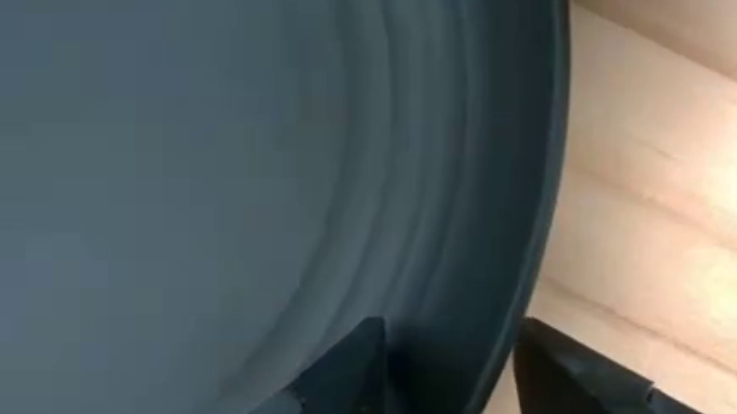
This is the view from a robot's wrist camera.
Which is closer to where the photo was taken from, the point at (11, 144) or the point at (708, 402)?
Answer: Looks like the point at (708, 402).
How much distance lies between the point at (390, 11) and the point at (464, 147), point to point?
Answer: I get 3 cm.
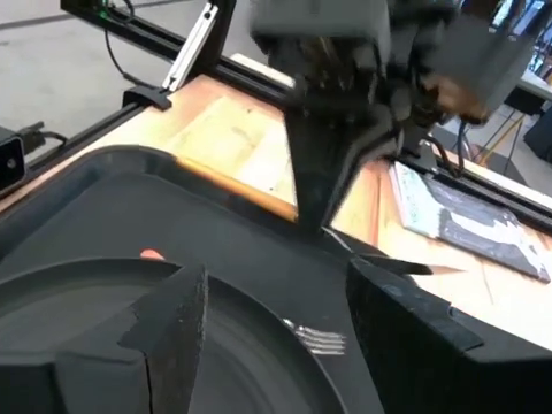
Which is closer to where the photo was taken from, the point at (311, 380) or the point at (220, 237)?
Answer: Looks like the point at (311, 380).
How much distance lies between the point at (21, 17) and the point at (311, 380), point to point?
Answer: I get 303 cm.
